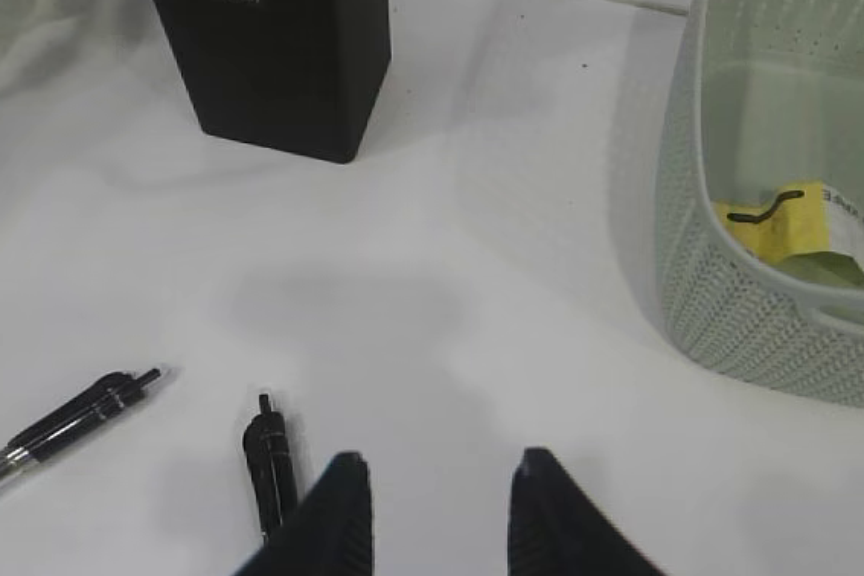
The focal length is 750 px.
Work out how much the end effector should move sideways and vertically to point at the basket at pixel (802, 81). Use a full sentence. Depth aside, aligning with the basket at pixel (802, 81) needs a move of 18.3 centimeters to the right and 2.5 centimeters up.
distance from fingertips to the pen at pixel (115, 390)? Use a full sentence. The Euclidean distance from the gripper fingertips to the pen at pixel (115, 390) is 20.2 centimeters.
Advance the TCP 60 centimeters along its approach direction: would it remain short of the basket at pixel (802, 81)? Yes or no? no
